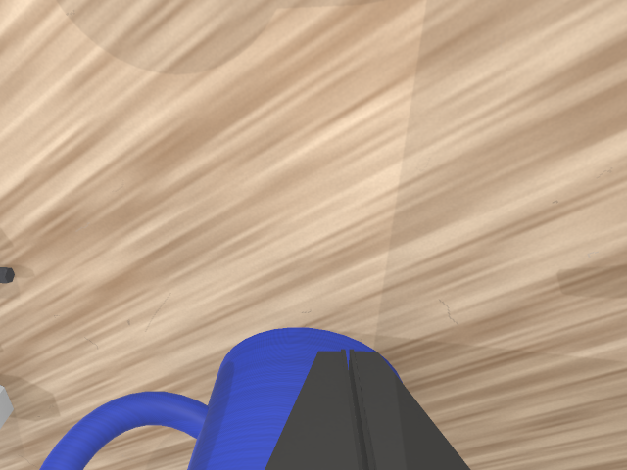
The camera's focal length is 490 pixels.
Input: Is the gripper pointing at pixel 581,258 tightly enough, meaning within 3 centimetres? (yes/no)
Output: no
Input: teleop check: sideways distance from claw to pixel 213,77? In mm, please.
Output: The left-right offset of pixel 213,77 with respect to the end effector is 31 millimetres to the left.
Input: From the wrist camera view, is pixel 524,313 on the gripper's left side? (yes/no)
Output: no
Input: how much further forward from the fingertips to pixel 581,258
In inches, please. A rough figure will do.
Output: Along the tool axis, pixel 581,258 sits beyond the tool tip by 1 inch.
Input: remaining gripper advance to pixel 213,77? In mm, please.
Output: Along the gripper's pointing direction, pixel 213,77 lies ahead of the fingertips by 25 millimetres.
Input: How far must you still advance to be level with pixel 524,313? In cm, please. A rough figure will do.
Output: In the pointing direction, the distance still to close between the jaws and pixel 524,313 is 3 centimetres.
